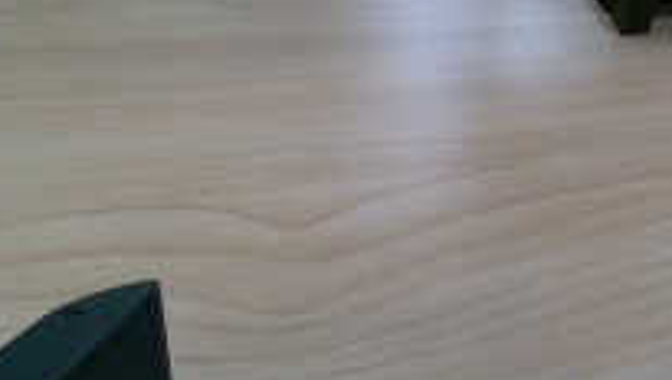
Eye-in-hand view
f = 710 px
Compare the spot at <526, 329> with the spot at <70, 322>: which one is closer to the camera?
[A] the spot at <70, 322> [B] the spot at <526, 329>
[A] the spot at <70, 322>

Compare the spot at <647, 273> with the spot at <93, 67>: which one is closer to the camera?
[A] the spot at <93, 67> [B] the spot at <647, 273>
[B] the spot at <647, 273>

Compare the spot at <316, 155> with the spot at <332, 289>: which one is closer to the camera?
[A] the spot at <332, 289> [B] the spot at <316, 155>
[A] the spot at <332, 289>

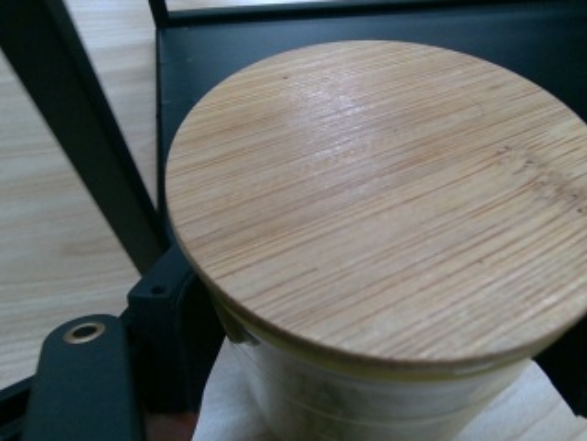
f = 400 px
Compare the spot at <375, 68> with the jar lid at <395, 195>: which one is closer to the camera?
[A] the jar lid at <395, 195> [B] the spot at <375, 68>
[A] the jar lid at <395, 195>

